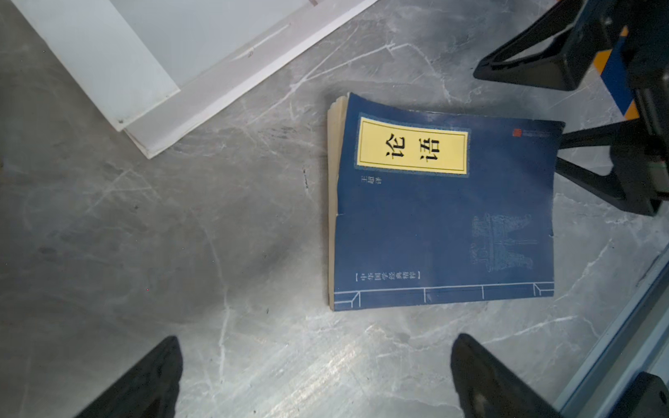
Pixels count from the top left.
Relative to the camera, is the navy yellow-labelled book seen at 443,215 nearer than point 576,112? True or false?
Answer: true
